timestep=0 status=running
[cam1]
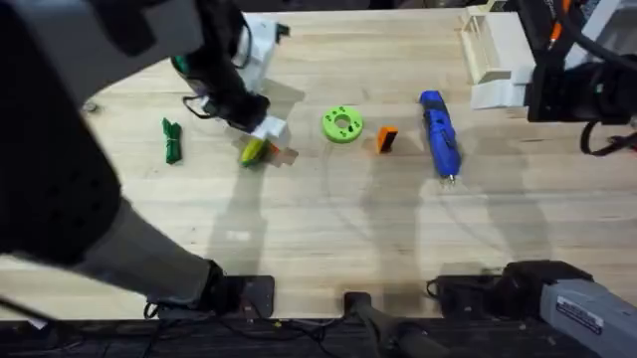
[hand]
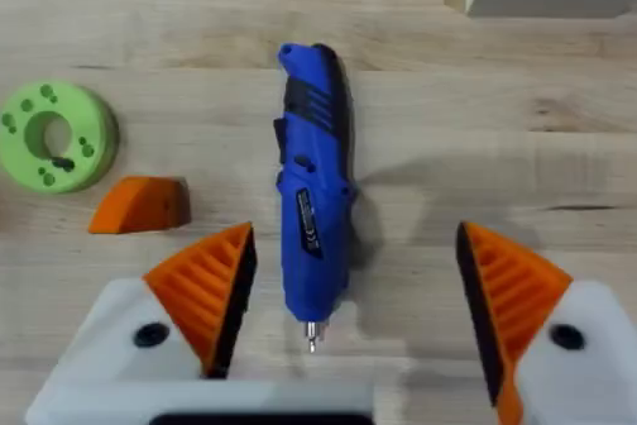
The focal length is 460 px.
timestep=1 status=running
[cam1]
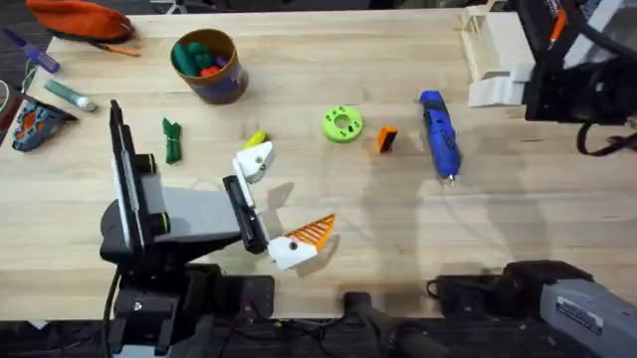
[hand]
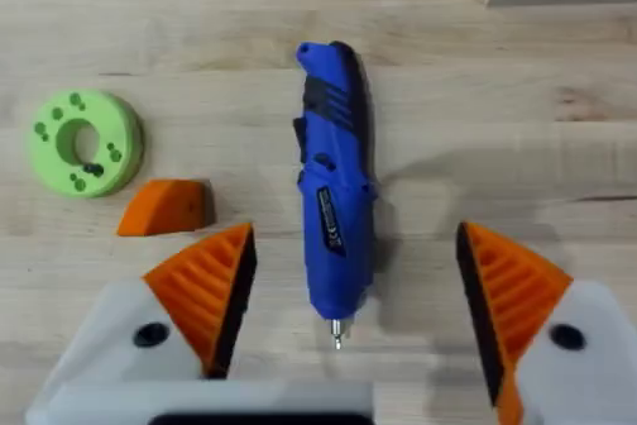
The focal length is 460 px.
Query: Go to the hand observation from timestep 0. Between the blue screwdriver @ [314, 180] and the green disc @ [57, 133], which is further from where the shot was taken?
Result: green disc
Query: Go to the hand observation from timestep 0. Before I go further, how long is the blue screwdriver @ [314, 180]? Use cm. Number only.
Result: 21.8
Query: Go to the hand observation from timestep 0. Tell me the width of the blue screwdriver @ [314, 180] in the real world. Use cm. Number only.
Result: 5.5
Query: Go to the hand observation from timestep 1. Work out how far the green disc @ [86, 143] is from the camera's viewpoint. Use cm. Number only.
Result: 39.0
